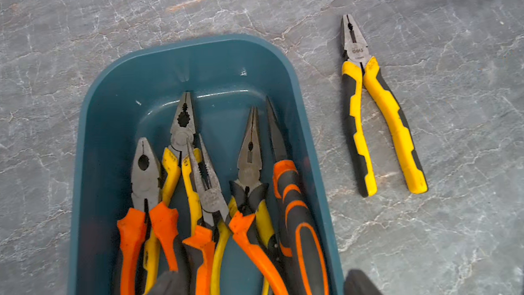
<question>Measured perpendicular to the gripper's pointing axis, is the dark teal storage box located at column 232, row 71 more than 0.4 inches away?</question>
<answer>Yep.</answer>
<question>Which sideways direction is away from the yellow-and-black pliers located at column 361, row 74 for the gripper, left or right?</question>
<answer>Left.</answer>
